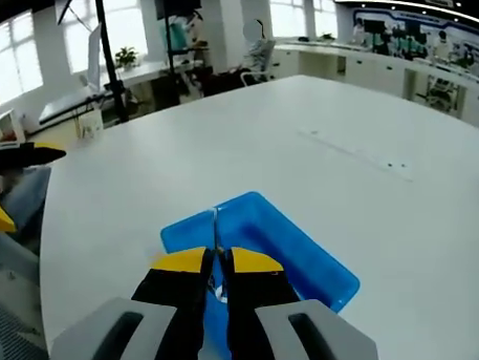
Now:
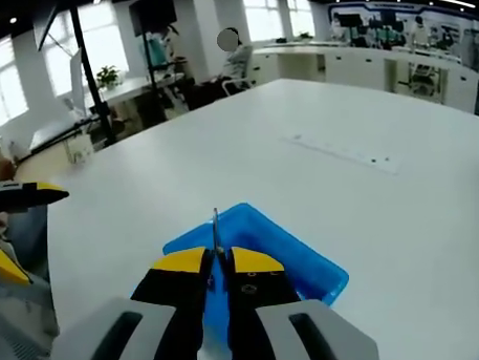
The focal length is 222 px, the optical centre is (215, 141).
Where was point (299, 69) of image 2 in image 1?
[319, 69]
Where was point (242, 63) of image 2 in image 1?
[263, 57]
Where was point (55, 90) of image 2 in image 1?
[71, 67]
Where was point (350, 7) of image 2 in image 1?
[375, 14]
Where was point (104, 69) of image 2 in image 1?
[123, 50]
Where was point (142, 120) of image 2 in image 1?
[155, 102]
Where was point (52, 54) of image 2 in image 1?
[73, 31]
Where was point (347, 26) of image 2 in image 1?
[370, 32]
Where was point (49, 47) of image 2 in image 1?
[70, 24]
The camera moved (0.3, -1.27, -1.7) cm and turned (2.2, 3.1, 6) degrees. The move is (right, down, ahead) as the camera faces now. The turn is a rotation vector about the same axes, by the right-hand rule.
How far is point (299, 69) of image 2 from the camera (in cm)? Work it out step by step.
In image 1: (319, 69)
Lens distortion: too large to triangulate
Depth by eye: about 322.1 cm
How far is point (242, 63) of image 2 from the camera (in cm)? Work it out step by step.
In image 1: (263, 57)
Lens distortion: too large to triangulate
Depth by eye: about 222.8 cm
